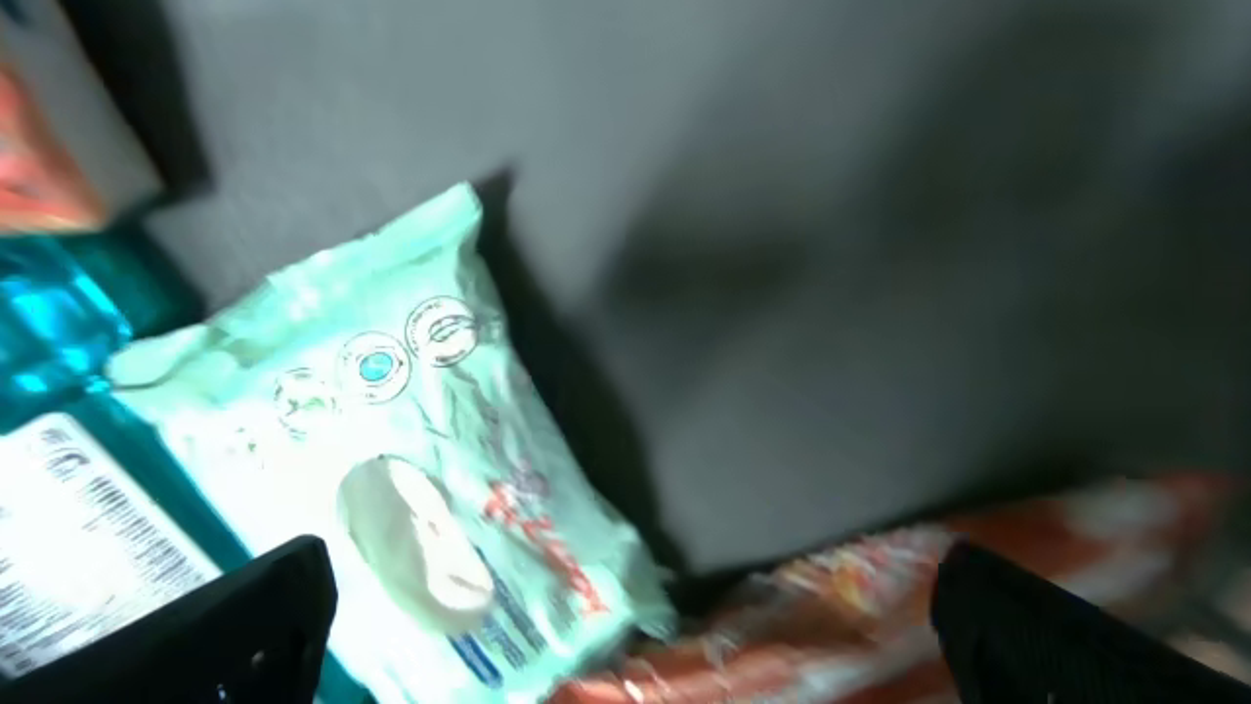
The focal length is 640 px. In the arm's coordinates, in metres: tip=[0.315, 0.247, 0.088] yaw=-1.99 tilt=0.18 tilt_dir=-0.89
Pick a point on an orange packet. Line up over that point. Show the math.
Orange packet: pixel (861, 603)
Spot straight below the gripper: (603, 404)
Error right in the image ≈ 0.065 m
Error up in the image ≈ -0.049 m
Image right, in the arm's axes = (cos(yaw), sin(yaw)) = (cos(-1.99), sin(-1.99)) = (-0.407, -0.913)
Image up, in the arm's axes = (-sin(yaw), cos(yaw)) = (0.913, -0.407)
Move = error right × image right + error up × image up = 0.065 × (-0.407, -0.913) + (-0.049) × (0.913, -0.407) = (-0.071, -0.039) m
Target = tip + move = (0.315, 0.247) + (-0.071, -0.039) = (0.244, 0.208) m
Length of the move = √((-0.071)² + (-0.039)²) = 0.081 m
Lined up to begin with (within 0.02 m)? 0.081 ≥ 0.02, so no
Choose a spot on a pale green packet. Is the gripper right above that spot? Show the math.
Pale green packet: pixel (401, 487)
Spot straight below the gripper: (603, 404)
Error right in the image ≈ -0.044 m
Error up in the image ≈ -0.009 m
Image right, in the arm's axes = (cos(yaw), sin(yaw)) = (cos(-1.99), sin(-1.99)) = (-0.407, -0.913)
Image up, in the arm's axes = (-sin(yaw), cos(yaw)) = (0.913, -0.407)
Move = error right × image right + error up × image up = -0.044 × (-0.407, -0.913) + (-0.009) × (0.913, -0.407) = (0.010, 0.044) m
Target = tip + move = (0.315, 0.247) + (0.010, 0.044) = (0.325, 0.291) m
Length of the move = √(0.010² + 0.044²) = 0.045 m
Lined up (within 0.02 m)? 0.045 ≥ 0.02, so no
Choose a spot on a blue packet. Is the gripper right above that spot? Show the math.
Blue packet: pixel (57, 511)
Spot straight below the gripper: (603, 404)
Error right in the image ≈ -0.113 m
Error up in the image ≈ -0.011 m
Image right, in the arm's axes = (cos(yaw), sin(yaw)) = (cos(-1.99), sin(-1.99)) = (-0.407, -0.913)
Image up, in the arm's axes = (-sin(yaw), cos(yaw)) = (0.913, -0.407)
Move = error right × image right + error up × image up = -0.113 × (-0.407, -0.913) + (-0.011) × (0.913, -0.407) = (0.036, 0.108) m
Target = tip + move = (0.315, 0.247) + (0.036, 0.108) = (0.351, 0.355) m
Length of the move = √(0.036² + 0.108²) = 0.114 m
Lined up (within 0.02 m)? 0.114 ≥ 0.02, so no
